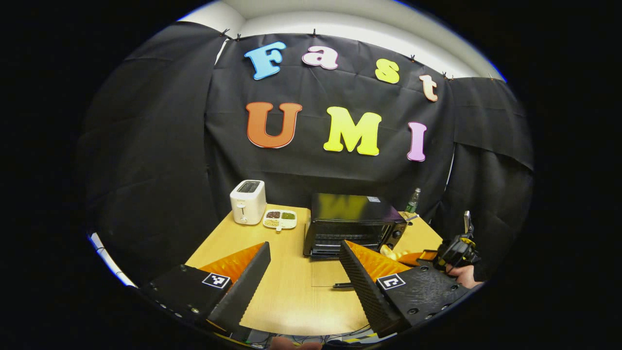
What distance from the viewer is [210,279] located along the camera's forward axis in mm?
58

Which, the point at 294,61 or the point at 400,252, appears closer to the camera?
the point at 400,252

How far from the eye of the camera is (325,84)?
0.721 meters

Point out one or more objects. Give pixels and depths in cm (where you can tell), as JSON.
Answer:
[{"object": "worktop", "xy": [291, 291], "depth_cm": 31.4}, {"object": "food", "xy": [392, 253]}, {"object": "oven", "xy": [352, 223], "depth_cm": 40.3}]

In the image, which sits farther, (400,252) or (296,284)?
(400,252)

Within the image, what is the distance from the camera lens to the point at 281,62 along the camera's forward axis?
656 millimetres

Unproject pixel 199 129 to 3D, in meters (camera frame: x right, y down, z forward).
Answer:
(-0.589, -0.300, 0.630)

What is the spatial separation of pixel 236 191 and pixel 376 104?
0.901 metres

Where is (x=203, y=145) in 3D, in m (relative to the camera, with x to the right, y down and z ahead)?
(-0.586, -0.207, 0.685)

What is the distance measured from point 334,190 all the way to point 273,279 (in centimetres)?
62.2

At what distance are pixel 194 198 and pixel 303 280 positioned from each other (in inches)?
28.72

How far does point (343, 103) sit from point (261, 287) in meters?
0.981

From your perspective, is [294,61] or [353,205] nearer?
[353,205]

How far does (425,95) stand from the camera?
0.671 metres

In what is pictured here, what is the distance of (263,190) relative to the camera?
27.13 inches

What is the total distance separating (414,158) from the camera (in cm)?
80.7

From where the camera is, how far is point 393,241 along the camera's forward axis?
0.426m

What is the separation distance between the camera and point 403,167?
0.824m
